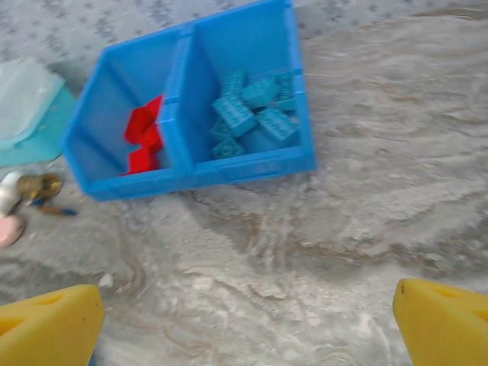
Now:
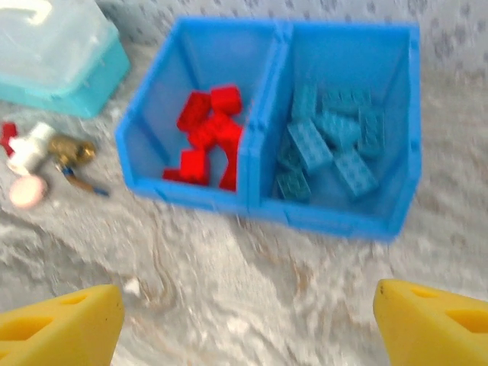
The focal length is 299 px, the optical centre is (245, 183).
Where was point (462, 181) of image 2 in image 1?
[375, 105]
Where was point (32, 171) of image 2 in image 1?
[6, 214]
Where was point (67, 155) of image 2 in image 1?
[35, 191]
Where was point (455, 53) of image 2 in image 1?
[346, 12]
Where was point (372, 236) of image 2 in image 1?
[299, 166]
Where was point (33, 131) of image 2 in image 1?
[4, 180]
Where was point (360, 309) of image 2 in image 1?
[308, 234]
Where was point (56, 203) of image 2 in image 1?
[32, 235]
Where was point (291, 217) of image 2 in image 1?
[225, 172]
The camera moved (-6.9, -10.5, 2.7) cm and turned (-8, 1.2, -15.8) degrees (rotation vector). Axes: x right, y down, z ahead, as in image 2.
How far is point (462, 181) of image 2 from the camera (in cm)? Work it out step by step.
In image 1: (375, 105)
Lens distortion: small
Corrected for the turn = (375, 105) rotated by (8, -1.2, 15.8) degrees = (395, 100)
Parallax in y = 100 − 181 = -81 px
Pixels from centre = 100 − 183 = -83 px
Depth = (focal length × move down − pixels from centre × move ahead) / parallax = (299 × (-10.5) − (-83) × 2.7) / (-81) = (-3139.5 − (-224.1)) / (-81) = -2915.4 / (-81) = 36.0 cm
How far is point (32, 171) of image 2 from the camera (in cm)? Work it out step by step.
In image 1: (6, 214)
Lens distortion: small
Corrected for the turn = (6, 214) rotated by (8, -1.2, 15.8) degrees = (-1, 104)
Parallax in y = 104 − 171 = -67 px
Pixels from centre = 104 − 183 = -79 px
Depth = (focal length × move down − pixels from centre × move ahead) / parallax = (299 × (-10.5) − (-79) × 2.7) / (-67) = (-3139.5 − (-213.3)) / (-67) = -2926.2 / (-67) = 43.7 cm
